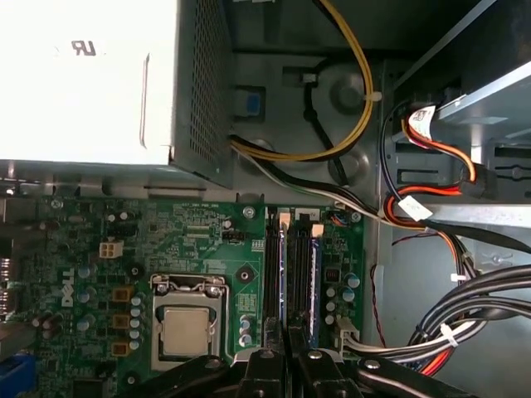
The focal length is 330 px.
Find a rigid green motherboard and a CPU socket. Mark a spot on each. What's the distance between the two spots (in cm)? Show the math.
Rigid green motherboard: at (137, 288), depth: about 22.2 cm
CPU socket: at (188, 302), depth: about 21.8 cm
Difference across the image: about 3.7 cm
Depth difference = 22.2 - 21.8 = 0.4 cm
Total distance = sqrt(difference across the image^2 + depth difference^2) = sqrt(3.7^2 + 0.4^2) = 3.7 cm
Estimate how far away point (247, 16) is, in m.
0.19
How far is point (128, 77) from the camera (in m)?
0.08
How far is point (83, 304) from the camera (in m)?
0.22
